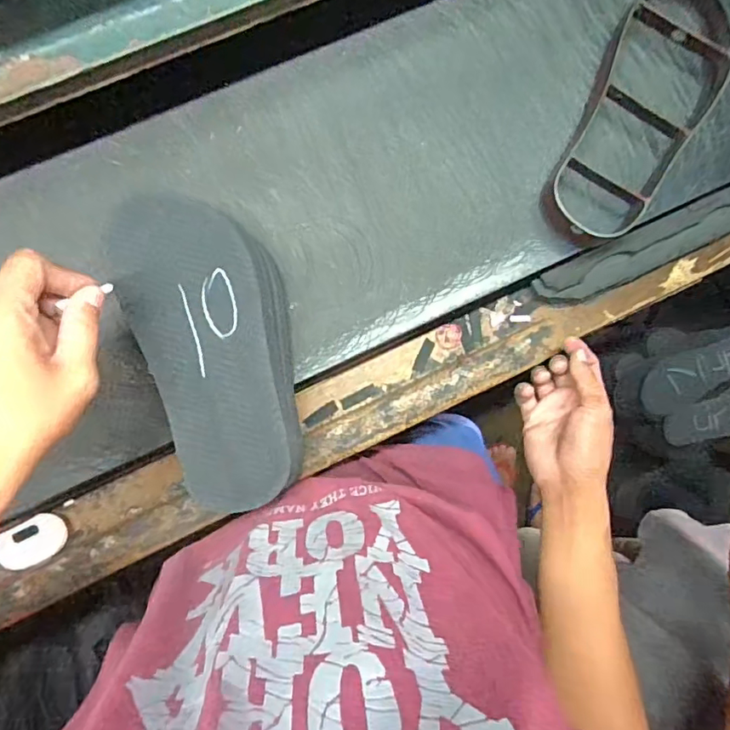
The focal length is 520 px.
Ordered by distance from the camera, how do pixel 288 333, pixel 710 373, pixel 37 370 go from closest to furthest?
pixel 37 370, pixel 288 333, pixel 710 373

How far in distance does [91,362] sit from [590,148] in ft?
1.519

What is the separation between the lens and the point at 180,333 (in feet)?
1.330

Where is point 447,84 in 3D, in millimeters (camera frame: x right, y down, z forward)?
(77, -262, 478)

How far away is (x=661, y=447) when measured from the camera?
1.056 m

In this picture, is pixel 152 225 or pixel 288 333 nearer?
pixel 152 225

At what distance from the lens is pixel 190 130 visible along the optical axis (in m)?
0.472

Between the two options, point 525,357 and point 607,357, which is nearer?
point 525,357

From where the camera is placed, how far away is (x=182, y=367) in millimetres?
405

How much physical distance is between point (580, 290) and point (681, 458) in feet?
2.322

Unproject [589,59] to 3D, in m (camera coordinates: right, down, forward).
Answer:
(0.213, -0.290, 0.480)

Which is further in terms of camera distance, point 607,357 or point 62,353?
point 607,357

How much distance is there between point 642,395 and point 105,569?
3.385 ft

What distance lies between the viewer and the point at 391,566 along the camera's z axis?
1.175ft

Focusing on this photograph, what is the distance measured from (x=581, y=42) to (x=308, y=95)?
10.42 inches

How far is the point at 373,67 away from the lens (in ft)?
1.564

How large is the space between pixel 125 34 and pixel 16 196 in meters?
0.183

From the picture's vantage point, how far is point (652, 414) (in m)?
1.069

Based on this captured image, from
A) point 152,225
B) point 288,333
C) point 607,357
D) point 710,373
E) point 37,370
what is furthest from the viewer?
point 607,357

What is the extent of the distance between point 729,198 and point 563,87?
208mm

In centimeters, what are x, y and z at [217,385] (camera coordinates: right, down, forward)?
(-11.3, 1.6, 40.7)

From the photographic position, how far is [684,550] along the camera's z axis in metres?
0.649

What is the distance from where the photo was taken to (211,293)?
0.408m
